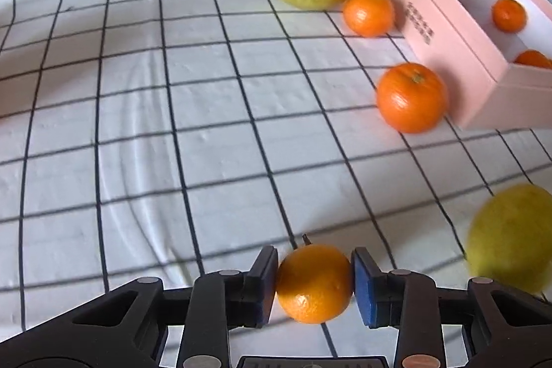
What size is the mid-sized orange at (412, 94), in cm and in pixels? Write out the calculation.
Actual span: about 4.6 cm
Opposite edges: (412, 62), (412, 133)
Apparent span = 133 - 62 = 71 px
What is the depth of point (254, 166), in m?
0.204
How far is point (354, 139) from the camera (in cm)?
23.1
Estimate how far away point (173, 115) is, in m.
0.211
